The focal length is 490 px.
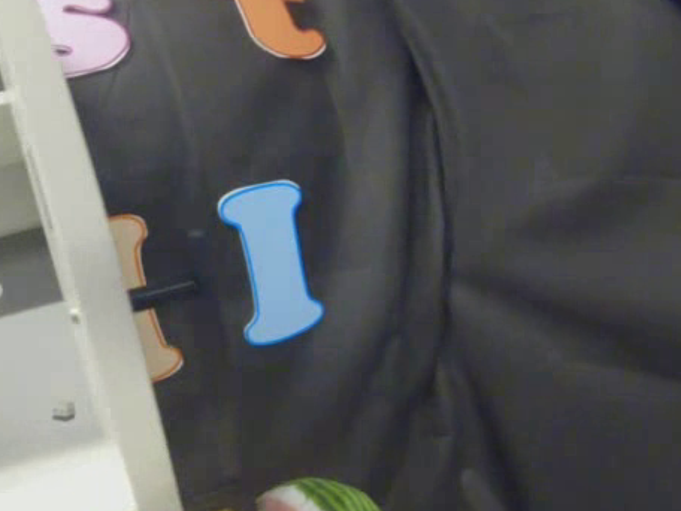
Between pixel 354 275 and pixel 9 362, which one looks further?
pixel 354 275

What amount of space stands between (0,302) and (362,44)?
2.243ft

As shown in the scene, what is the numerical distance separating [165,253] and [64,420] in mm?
284

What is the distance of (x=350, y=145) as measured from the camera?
2.342 feet

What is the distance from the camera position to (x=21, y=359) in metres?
0.430

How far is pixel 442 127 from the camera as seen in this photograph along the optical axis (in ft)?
2.348

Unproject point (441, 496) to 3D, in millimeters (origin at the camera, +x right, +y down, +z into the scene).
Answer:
(226, 443, 754)

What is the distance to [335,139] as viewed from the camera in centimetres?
71.0

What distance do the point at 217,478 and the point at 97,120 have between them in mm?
629

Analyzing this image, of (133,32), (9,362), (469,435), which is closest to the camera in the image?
(9,362)

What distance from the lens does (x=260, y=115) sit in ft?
2.201

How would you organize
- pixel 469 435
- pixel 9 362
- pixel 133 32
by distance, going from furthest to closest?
pixel 469 435, pixel 133 32, pixel 9 362

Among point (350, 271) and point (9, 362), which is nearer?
point (9, 362)

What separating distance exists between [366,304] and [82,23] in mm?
619

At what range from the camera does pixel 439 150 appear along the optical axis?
728 mm

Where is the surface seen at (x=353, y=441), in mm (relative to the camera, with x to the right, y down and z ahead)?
(41, 335, 752)

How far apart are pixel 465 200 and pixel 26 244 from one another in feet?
1.943

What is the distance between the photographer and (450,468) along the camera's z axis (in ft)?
2.452

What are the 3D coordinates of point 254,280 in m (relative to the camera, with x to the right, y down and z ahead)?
(-0.119, 0.039, 0.657)

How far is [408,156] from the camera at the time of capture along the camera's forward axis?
722 mm

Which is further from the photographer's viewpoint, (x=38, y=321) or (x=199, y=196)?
(x=199, y=196)

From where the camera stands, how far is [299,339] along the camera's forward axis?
2.293 feet

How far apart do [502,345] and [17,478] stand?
641mm
